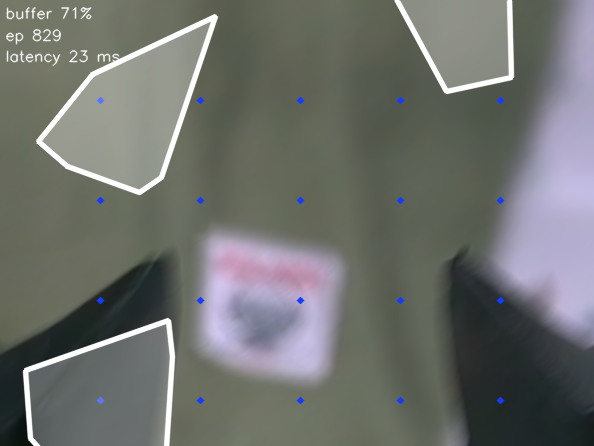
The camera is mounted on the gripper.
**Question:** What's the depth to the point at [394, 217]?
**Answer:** The depth is 22.8 centimetres.

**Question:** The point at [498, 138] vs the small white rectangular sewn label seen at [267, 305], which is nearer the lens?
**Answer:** That's the point at [498, 138].

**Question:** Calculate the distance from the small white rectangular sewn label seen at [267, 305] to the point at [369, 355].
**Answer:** approx 3.5 centimetres

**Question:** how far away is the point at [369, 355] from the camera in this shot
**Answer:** Around 25.0 centimetres.

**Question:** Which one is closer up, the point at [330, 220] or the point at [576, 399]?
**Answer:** Closer: the point at [576, 399]

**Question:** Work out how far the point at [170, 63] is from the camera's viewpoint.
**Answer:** Close to 23.8 centimetres.

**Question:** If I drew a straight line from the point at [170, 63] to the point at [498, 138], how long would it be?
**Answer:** 9.7 centimetres

